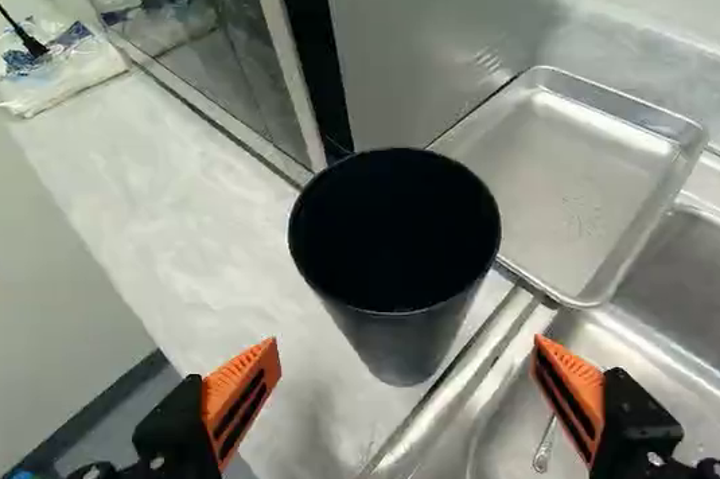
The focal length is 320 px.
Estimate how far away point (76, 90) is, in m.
0.457
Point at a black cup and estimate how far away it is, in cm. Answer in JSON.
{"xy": [394, 230], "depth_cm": 19.2}
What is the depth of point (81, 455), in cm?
100.2
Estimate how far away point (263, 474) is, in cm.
23.3
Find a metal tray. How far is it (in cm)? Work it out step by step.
Location: (583, 163)
Edge pixels: (473, 113), (651, 228)
Size in the image = √((651 - 473)² + (228 - 113)²) = 212 px
Physical size ≈ 23.5 cm
Depth = focal length × physical size / size in the image = 320 × 23.5 / 212 = 35.5 cm
